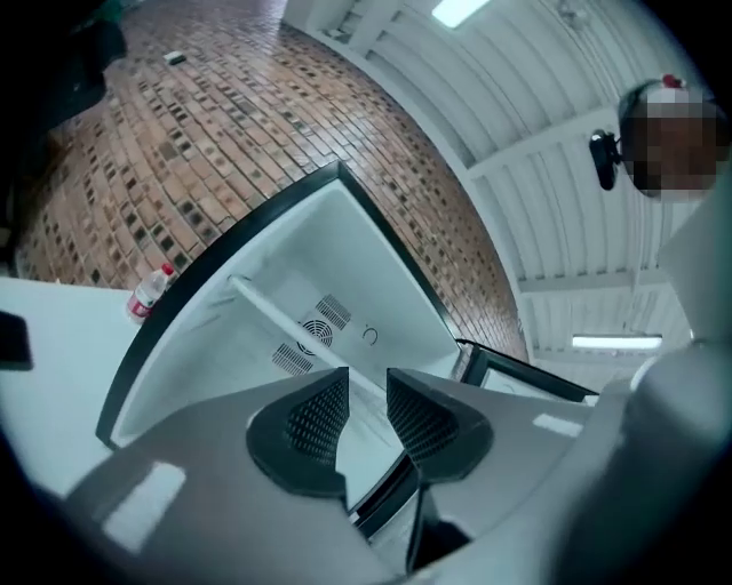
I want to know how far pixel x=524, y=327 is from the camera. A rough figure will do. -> Roughly 170 cm.
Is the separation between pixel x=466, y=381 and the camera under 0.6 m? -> Yes.
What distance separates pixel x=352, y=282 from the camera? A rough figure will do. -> Roughly 34 cm.
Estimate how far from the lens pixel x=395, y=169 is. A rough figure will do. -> Roughly 76 cm.
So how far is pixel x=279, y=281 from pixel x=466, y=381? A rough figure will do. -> Roughly 40 cm.
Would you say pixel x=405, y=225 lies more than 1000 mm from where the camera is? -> No.
